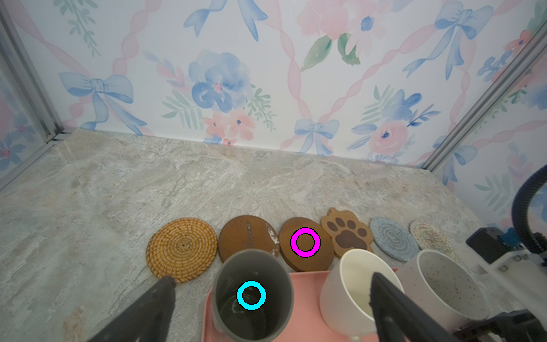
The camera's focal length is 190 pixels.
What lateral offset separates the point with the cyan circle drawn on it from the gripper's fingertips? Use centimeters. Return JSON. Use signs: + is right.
{"right_cm": -2.3}
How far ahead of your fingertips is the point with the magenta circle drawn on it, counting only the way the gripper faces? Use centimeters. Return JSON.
{"value_cm": 21.3}
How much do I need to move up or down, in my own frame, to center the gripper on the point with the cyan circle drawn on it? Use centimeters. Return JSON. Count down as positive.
{"down_cm": 18.6}
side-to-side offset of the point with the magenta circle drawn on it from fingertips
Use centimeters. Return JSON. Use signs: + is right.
{"right_cm": 7.3}
